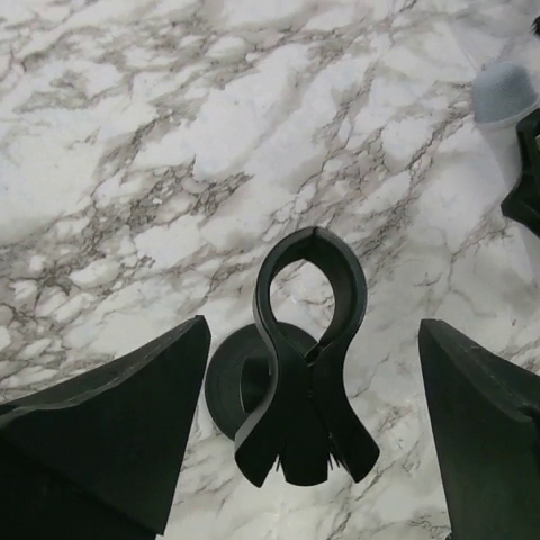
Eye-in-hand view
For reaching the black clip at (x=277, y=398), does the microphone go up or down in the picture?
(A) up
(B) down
B
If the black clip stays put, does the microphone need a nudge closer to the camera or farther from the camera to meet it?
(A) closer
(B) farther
A
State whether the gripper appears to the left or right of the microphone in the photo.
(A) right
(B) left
B
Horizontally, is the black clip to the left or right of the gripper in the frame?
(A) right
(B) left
B
